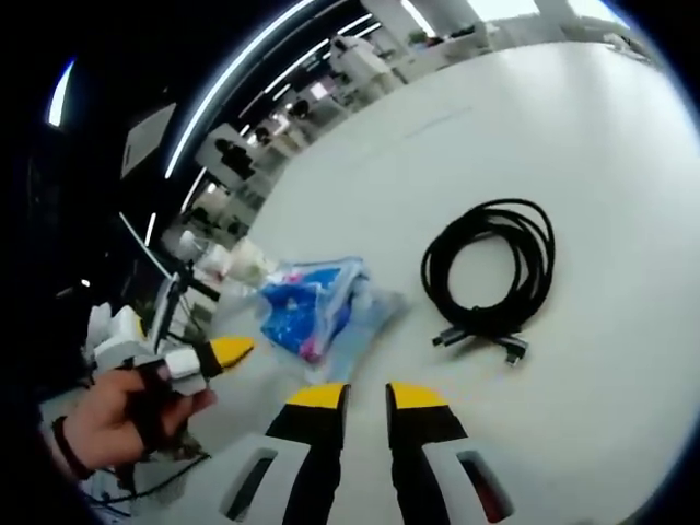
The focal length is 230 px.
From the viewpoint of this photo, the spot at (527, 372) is 10.3cm away.
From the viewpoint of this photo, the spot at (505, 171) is 19.2cm away.
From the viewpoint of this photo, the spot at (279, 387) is 22.7cm away.
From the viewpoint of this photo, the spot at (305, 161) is 80.6cm away.
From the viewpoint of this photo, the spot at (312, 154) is 80.6cm away.
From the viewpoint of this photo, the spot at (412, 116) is 42.7cm away.
